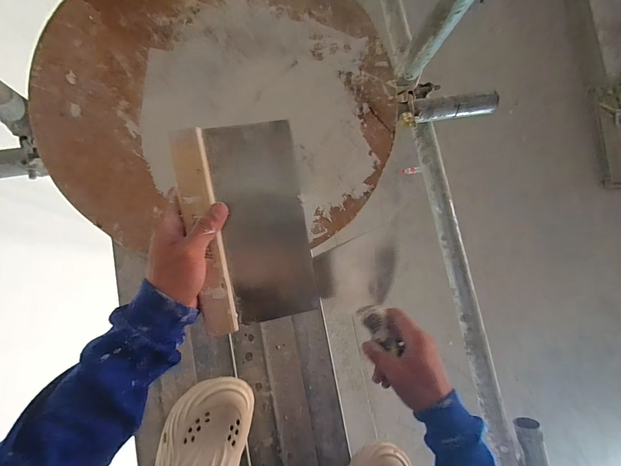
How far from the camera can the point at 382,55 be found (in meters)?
0.568

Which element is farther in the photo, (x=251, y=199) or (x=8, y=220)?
(x=8, y=220)

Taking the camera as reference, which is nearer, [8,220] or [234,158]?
[234,158]

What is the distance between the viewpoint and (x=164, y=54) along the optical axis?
0.519m

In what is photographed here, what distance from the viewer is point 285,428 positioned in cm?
47.5

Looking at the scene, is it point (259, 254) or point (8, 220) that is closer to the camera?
point (259, 254)

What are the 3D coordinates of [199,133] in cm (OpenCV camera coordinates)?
(-10.5, -9.3, 28.9)

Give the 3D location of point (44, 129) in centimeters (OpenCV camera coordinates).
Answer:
(-41.2, -16.0, 47.6)

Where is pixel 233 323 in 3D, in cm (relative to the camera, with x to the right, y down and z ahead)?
(-7.7, 9.1, 30.7)

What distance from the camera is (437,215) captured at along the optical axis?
0.684 meters

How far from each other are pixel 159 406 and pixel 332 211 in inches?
15.79

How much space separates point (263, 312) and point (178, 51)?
1.556ft

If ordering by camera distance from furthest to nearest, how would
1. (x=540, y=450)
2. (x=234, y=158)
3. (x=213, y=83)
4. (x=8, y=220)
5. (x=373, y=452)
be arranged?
(x=8, y=220) > (x=540, y=450) > (x=213, y=83) > (x=373, y=452) > (x=234, y=158)

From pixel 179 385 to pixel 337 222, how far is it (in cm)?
35.3

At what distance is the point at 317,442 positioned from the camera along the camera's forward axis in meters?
0.477

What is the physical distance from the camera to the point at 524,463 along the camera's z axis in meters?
0.623

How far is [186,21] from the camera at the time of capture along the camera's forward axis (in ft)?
1.750

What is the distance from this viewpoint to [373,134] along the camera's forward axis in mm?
549

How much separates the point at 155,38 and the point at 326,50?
296 millimetres

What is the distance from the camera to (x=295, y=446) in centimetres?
47.3

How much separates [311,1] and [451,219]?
1.697 feet

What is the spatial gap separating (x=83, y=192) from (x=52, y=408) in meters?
0.353

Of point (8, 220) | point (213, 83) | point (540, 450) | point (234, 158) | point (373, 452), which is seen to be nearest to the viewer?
point (234, 158)
